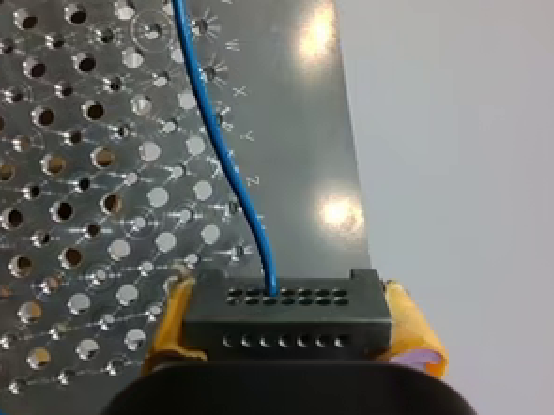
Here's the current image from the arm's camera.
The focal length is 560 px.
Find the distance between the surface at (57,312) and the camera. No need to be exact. 24 cm
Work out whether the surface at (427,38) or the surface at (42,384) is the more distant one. the surface at (427,38)
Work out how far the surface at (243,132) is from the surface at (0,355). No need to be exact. 14 cm
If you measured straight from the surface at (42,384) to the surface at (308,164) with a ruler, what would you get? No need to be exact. 15 cm
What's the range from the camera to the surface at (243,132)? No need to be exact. 25 cm
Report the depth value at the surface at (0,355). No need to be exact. 24 cm
